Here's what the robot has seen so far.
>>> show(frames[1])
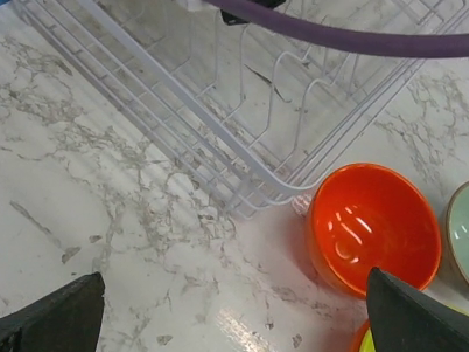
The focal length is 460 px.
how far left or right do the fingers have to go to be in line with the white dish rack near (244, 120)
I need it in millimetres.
7 millimetres to the right.
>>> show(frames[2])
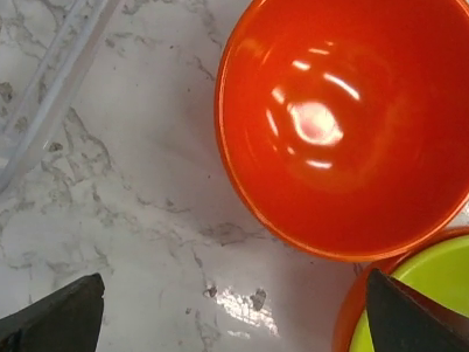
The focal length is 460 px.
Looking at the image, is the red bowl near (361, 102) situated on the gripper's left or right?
Right.
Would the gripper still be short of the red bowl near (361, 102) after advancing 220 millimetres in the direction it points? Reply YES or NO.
NO.
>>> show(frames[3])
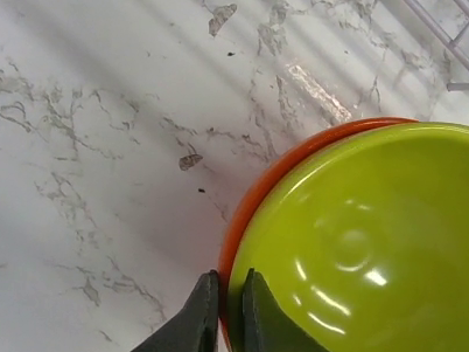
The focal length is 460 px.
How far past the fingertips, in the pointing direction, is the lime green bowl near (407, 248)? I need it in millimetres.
21 millimetres.
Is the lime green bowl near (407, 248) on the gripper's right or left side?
Right.
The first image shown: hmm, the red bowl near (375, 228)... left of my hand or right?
Right.
